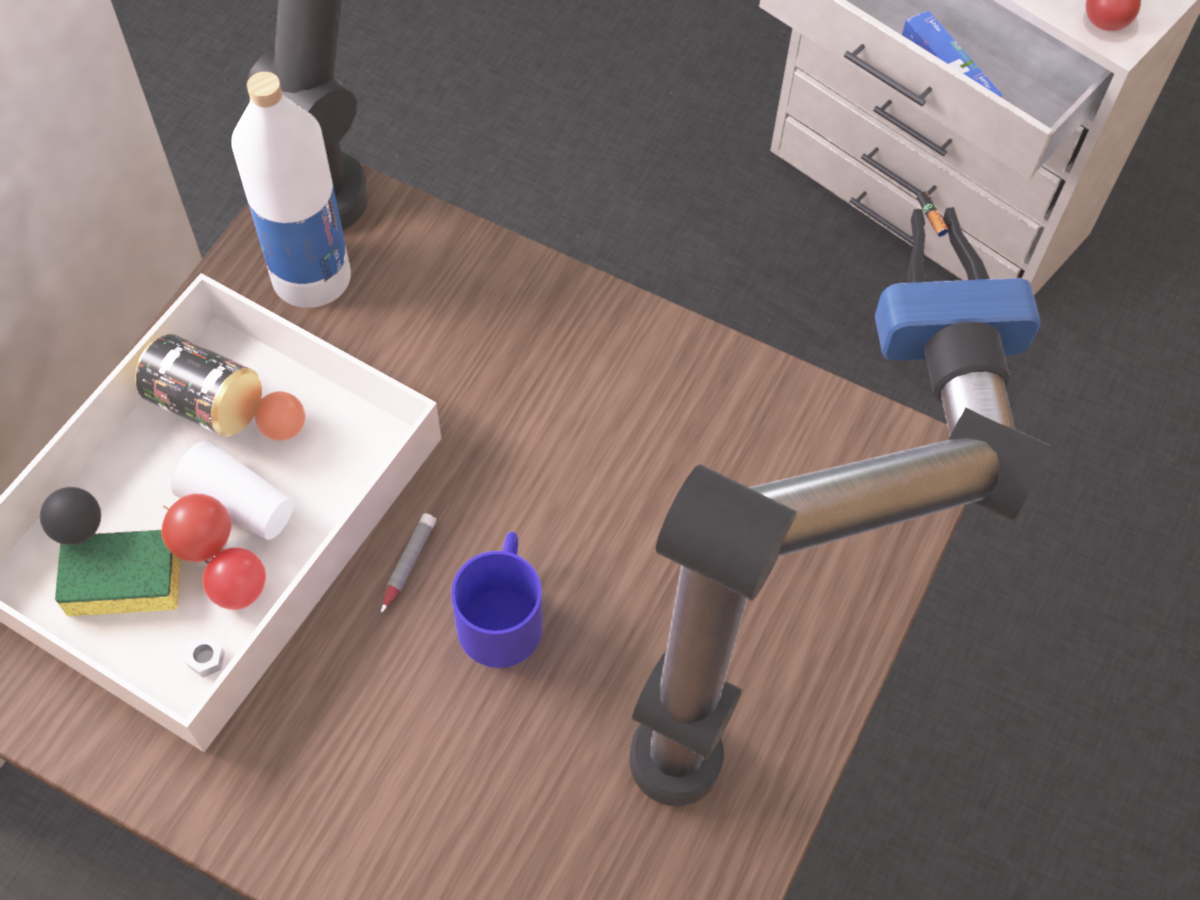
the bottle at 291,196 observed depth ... 153 centimeters.
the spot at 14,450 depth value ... 202 centimeters.
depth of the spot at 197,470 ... 152 centimeters.
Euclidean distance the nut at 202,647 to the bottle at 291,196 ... 45 centimeters.
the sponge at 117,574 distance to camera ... 149 centimeters.
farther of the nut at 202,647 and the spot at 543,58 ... The spot at 543,58.
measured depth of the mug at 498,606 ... 153 centimeters.
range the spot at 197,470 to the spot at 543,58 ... 176 centimeters.
